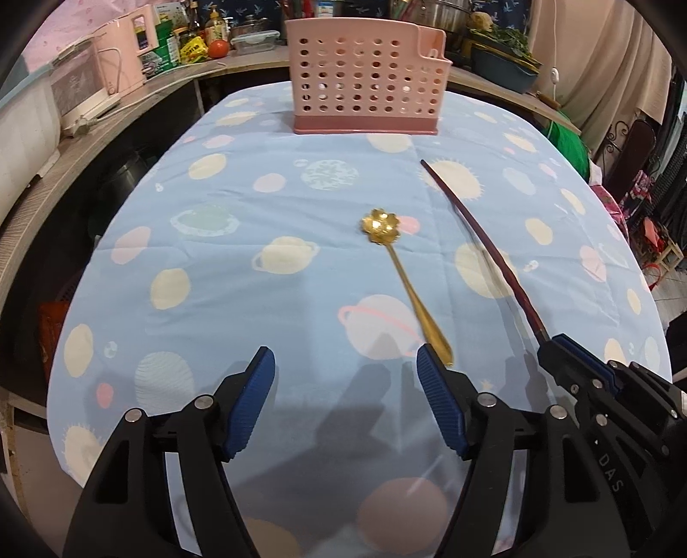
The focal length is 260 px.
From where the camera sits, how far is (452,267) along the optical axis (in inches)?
6.95

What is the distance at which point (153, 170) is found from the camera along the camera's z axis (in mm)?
247

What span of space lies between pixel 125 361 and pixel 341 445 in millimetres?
150

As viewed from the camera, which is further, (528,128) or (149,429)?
(528,128)

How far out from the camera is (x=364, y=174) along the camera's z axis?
0.231m

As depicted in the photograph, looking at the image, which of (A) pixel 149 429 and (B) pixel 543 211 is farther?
(B) pixel 543 211

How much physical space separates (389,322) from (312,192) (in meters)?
0.129

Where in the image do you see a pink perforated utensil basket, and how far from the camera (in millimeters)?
(365, 77), 224 millimeters

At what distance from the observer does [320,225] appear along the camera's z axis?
0.636 feet

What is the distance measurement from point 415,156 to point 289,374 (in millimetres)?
242

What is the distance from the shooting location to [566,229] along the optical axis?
0.207 m

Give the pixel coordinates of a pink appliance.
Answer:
[125, 64]

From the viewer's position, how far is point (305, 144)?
0.856 feet

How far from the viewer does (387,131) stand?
0.283 meters

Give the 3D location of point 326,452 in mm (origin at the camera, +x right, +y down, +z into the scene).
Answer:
(-9, 87, 112)

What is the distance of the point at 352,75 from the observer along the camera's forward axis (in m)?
0.222

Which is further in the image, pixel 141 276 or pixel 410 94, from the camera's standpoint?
pixel 410 94

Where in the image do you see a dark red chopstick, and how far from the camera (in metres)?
(485, 240), 0.188 metres

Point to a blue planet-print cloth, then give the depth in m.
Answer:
(241,240), 0.185 m

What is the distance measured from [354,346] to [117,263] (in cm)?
21.5

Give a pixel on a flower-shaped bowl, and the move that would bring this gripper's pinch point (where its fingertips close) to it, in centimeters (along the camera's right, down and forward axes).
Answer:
[401, 274], offset (3.8, -3.7, 4.2)

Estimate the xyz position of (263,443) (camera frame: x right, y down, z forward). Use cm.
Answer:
(-4.1, 8.5, 11.2)
